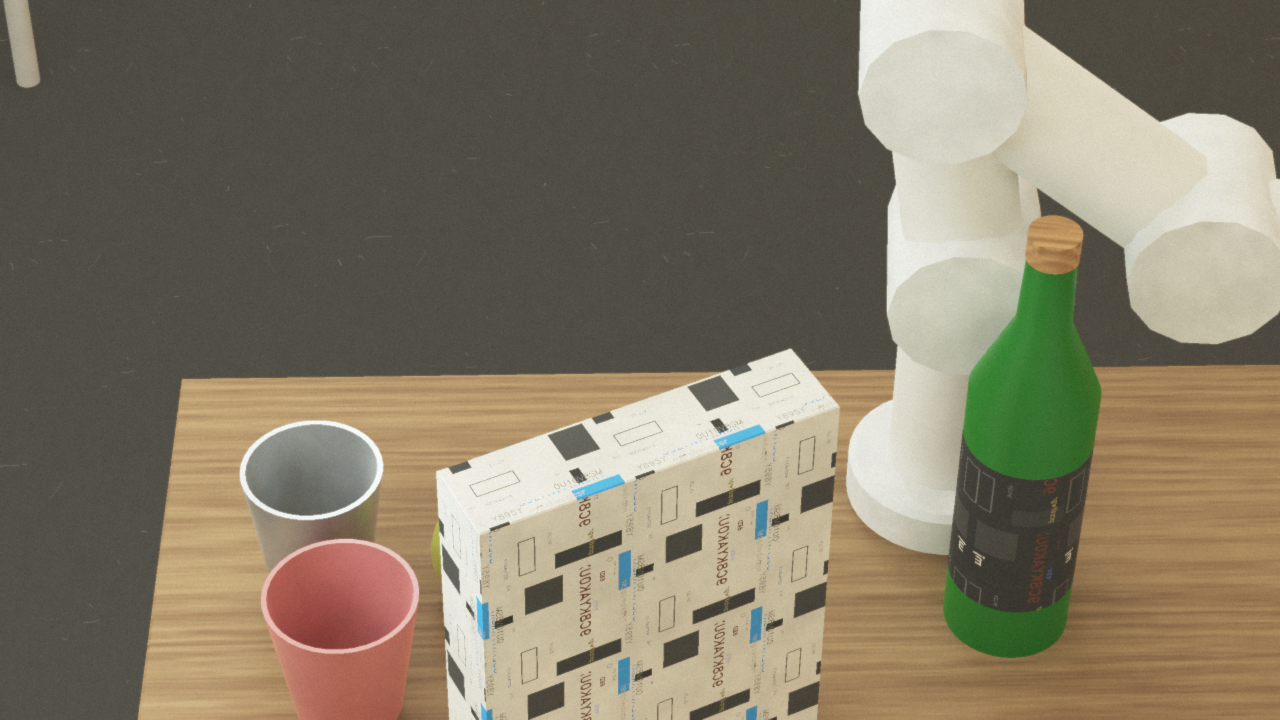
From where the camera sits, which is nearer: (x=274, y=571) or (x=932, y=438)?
(x=274, y=571)

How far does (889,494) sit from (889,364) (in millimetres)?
1366

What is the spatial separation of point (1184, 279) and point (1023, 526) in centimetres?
16.9

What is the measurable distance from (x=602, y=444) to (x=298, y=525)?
0.926ft

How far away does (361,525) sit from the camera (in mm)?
1741

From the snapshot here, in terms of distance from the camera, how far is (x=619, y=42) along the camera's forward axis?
142.61 inches

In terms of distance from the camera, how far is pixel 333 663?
1.651m

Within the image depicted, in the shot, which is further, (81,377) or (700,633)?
(81,377)

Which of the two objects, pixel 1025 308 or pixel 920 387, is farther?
pixel 920 387

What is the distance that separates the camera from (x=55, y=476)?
3042 mm

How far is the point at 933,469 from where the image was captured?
1816 millimetres

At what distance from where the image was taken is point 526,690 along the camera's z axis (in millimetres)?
1553

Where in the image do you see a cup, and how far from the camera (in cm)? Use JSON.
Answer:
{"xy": [340, 615], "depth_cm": 173.7}

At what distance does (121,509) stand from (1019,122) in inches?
63.10

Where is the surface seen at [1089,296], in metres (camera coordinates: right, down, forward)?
(0.502, -0.071, 3.270)

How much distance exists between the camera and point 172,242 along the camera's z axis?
10.914 ft

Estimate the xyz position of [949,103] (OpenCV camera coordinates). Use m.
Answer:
(0.170, -0.141, 1.609)

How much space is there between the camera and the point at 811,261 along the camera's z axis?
3311 millimetres
